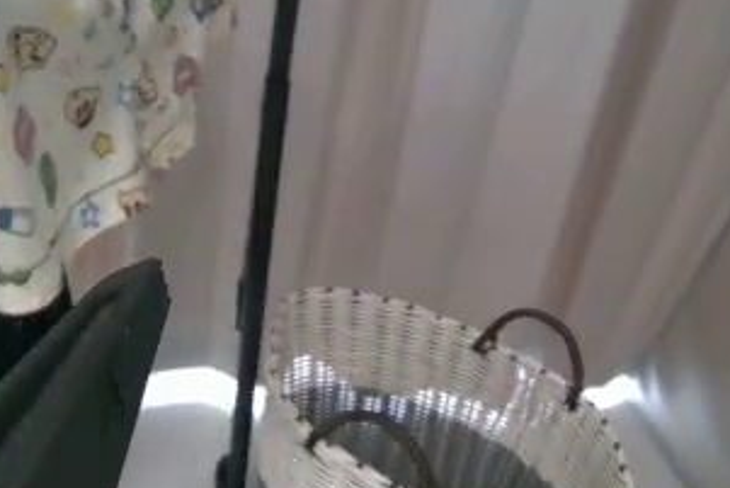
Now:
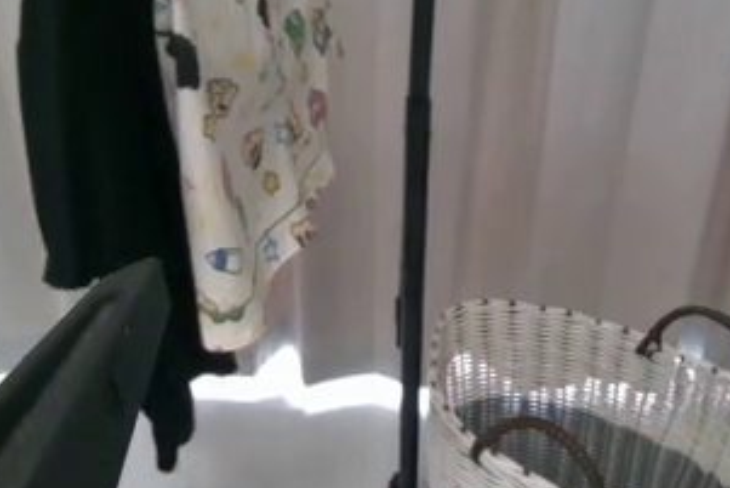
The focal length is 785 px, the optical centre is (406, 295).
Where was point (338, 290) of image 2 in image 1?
[177, 265]
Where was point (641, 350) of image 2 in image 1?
[476, 347]
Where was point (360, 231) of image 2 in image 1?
[205, 207]
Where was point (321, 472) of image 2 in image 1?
[146, 453]
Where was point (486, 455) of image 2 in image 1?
[321, 446]
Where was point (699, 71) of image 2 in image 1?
[551, 84]
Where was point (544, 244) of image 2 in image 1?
[391, 236]
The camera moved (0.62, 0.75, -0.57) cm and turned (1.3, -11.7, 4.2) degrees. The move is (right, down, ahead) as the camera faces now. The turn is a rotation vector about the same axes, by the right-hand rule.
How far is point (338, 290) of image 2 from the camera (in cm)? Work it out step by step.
Match in image 1: (177, 265)
Lens distortion: small
Without the rotation = (177, 265) rotated by (-1.3, 11.7, -4.2) degrees = (342, 294)
Shift in x = 342 - 338 = 4 px, too small to triangulate
Estimated depth ≈ 132.4 cm
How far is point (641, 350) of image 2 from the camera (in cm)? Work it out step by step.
Match in image 1: (476, 347)
Lens distortion: small
Without the rotation = (476, 347) rotated by (-1.3, 11.7, -4.2) degrees = (648, 356)
Shift in x = 648 - 641 = 7 px, too small to triangulate
Estimated depth ≈ 96.1 cm
